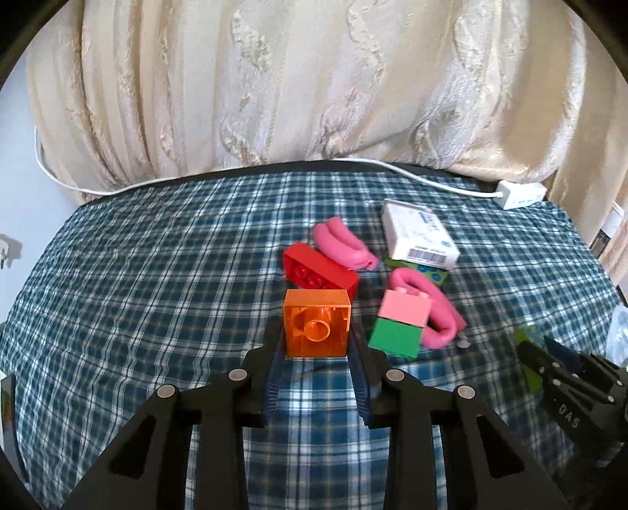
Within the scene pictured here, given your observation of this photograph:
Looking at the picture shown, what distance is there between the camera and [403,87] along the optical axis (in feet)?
0.86

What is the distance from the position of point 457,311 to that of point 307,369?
14.1 centimetres

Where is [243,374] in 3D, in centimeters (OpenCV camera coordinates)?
(-2.5, 3.8, 7.6)

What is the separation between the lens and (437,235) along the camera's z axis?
209mm

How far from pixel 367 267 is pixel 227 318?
127 millimetres

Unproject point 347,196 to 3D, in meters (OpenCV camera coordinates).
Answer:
(0.045, -0.094, 0.317)

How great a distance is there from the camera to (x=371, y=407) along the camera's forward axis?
66 millimetres

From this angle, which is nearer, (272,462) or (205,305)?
(272,462)

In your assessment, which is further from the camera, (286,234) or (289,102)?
(289,102)

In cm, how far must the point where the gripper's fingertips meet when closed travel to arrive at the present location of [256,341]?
6.5

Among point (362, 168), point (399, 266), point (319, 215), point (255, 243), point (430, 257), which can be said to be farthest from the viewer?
point (362, 168)

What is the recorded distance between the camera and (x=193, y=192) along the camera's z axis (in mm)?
349

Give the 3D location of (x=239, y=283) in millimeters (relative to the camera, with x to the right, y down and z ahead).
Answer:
(-69, 17, 215)

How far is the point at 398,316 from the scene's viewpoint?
0.14 metres

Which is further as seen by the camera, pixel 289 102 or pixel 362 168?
pixel 362 168

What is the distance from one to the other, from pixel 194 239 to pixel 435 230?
10.58 inches

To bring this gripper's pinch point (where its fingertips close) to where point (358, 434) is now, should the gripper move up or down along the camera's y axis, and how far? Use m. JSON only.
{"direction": "down", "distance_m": 0.073}

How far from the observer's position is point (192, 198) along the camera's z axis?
1.092 feet

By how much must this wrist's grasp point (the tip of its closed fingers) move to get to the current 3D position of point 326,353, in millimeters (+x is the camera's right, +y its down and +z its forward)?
(6, 8, -17)

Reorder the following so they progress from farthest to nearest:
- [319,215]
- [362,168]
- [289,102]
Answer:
[362,168], [289,102], [319,215]

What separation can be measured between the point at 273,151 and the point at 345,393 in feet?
1.26

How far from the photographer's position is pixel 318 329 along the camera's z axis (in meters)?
0.11

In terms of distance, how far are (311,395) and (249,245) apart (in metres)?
0.17

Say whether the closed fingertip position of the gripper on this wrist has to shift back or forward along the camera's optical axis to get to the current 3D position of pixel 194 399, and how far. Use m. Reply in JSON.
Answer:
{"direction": "back", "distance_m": 0.066}

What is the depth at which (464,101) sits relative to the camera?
230 mm

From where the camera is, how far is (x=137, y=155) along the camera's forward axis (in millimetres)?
333

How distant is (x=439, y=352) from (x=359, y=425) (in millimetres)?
84
